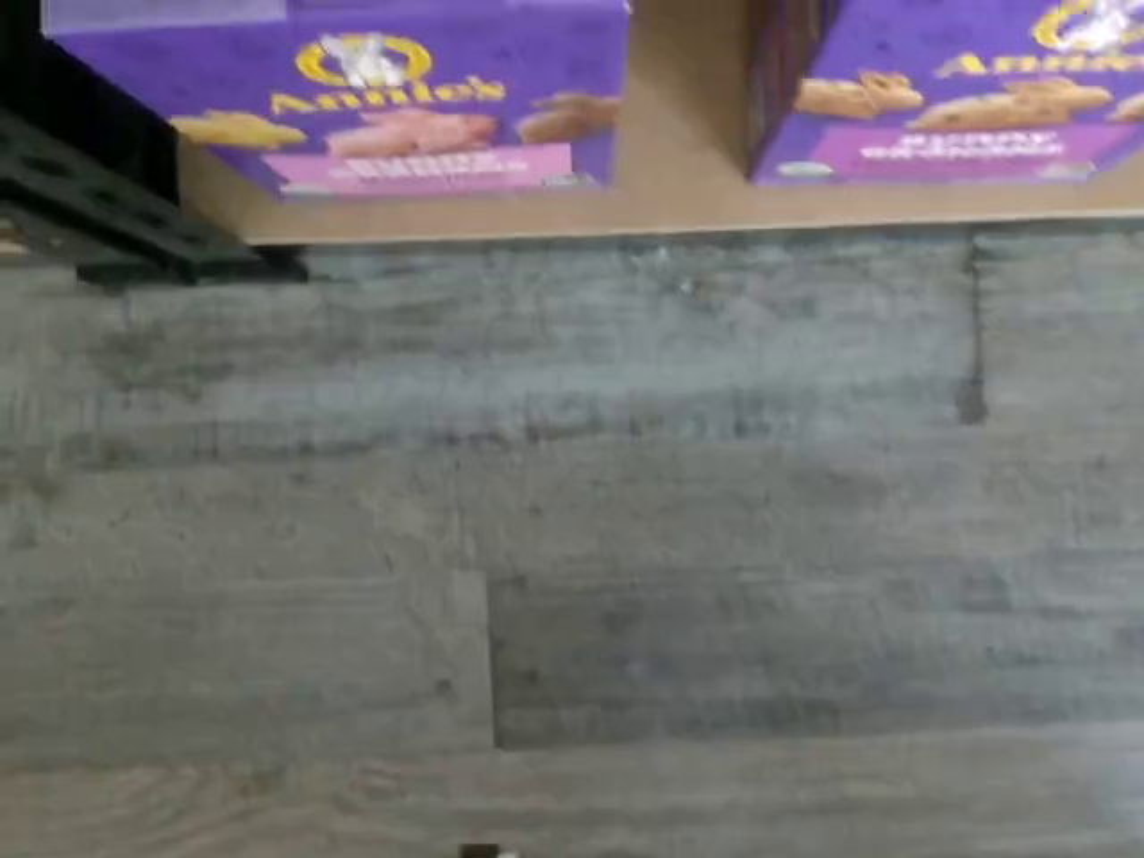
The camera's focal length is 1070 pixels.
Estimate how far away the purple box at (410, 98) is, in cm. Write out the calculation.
Real span ≈ 13.5 cm
Edges: (136, 98), (619, 98)
Apparent span = 619 - 136 = 483 px
Depth = focal length × real span / apparent span = 1070 × 13.5 / 483 = 29.9 cm
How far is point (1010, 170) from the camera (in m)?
0.421
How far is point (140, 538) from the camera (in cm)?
52.4
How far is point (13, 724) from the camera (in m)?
0.524
